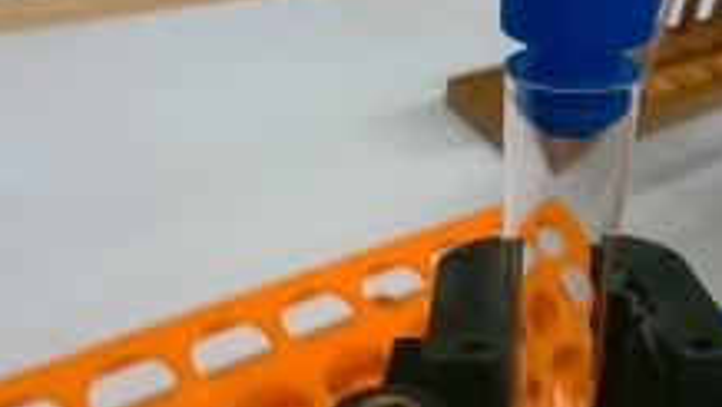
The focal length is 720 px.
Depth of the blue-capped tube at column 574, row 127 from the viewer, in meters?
I'd say 0.069 m.
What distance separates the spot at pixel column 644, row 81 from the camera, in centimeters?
Around 35.6 cm.
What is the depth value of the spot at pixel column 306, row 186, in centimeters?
Approximately 30.6 cm.
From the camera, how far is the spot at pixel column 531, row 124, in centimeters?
Around 7.1 cm.
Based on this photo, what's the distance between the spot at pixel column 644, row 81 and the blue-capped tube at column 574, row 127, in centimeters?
I'd say 31.7 cm.
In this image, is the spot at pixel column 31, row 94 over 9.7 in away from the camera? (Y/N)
Y
